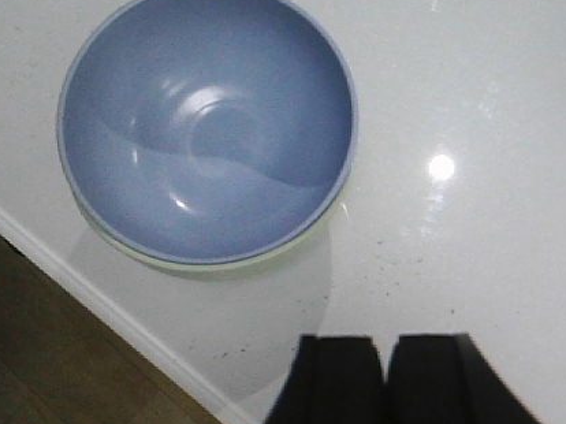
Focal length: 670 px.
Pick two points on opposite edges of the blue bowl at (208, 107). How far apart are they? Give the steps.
Physical size ≈ 13.4 cm
Edge pixels: (59, 144), (354, 102)
Size in the image = sqrt((354 - 59)^2 + (144 - 102)^2) = 298 px
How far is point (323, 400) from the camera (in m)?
0.096
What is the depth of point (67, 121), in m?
0.307
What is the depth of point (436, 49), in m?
0.436
